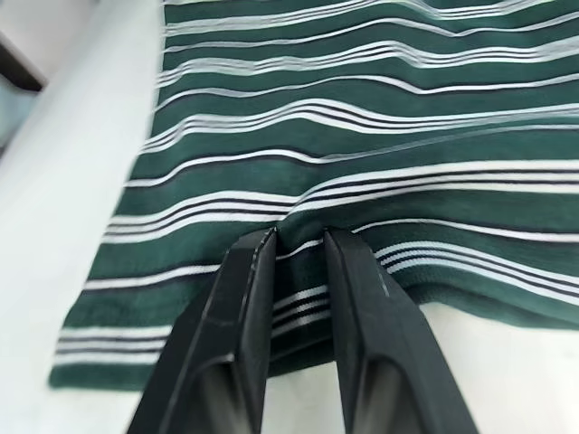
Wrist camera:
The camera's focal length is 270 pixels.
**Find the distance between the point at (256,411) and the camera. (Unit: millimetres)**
63 mm

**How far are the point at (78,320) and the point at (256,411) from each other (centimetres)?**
8.0 cm

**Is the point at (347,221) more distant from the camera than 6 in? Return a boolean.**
false

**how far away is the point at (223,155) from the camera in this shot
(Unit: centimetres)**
11.9 cm

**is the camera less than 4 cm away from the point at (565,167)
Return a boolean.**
false

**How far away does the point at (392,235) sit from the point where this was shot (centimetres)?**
9.2 cm

